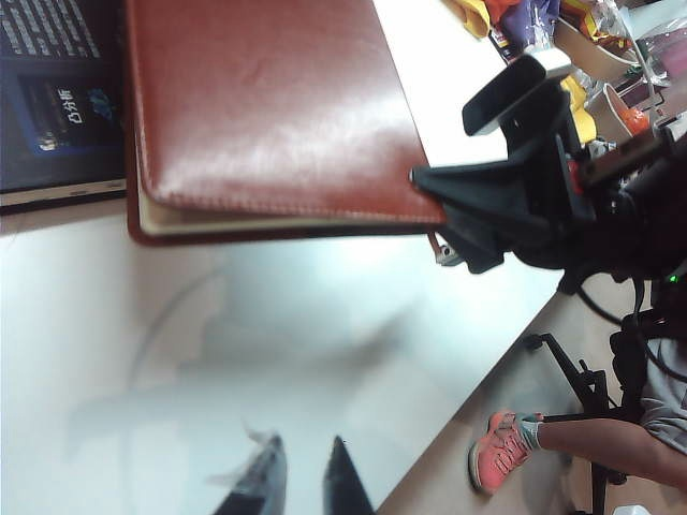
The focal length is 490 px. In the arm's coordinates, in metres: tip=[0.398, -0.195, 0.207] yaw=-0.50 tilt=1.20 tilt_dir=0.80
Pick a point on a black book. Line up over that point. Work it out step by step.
Black book: at (59, 97)
Where the gripper would land: below the image
Offset right in the image ≈ -0.083 m
Offset up in the image ≈ 0.185 m
Image right, in the arm's axes = (cos(yaw), sin(yaw)) = (cos(-0.50), sin(-0.50)) = (0.878, -0.479)
Image up, in the arm's axes = (-sin(yaw), cos(yaw)) = (0.479, 0.878)
Move = offset right × image right + offset up × image up = -0.083 × (0.878, -0.479) + 0.185 × (0.479, 0.878) = (0.016, 0.202) m
Goal = tip + move = (0.398, -0.195) + (0.016, 0.202) = (0.414, 0.007) m
Distance to move = √(0.016² + 0.202²) = 0.203 m
Already lined up (within 0.02 m)? 0.203 ≥ 0.02, so no
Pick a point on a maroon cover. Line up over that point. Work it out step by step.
Maroon cover: at (269, 107)
Where the gripper would land: below the image
Offset right in the image ≈ -0.001 m
Offset up in the image ≈ 0.159 m
Image right, in the arm's axes = (cos(yaw), sin(yaw)) = (cos(-0.50), sin(-0.50)) = (0.878, -0.479)
Image up, in the arm's axes = (-sin(yaw), cos(yaw)) = (0.479, 0.878)
Move = offset right × image right + offset up × image up = -0.001 × (0.878, -0.479) + 0.159 × (0.479, 0.878) = (0.075, 0.140) m
Goal = tip + move = (0.398, -0.195) + (0.075, 0.140) = (0.473, -0.055) m
Distance to move = √(0.075² + 0.140²) = 0.159 m
Already lined up (within 0.02 m)? 0.159 ≥ 0.02, so no
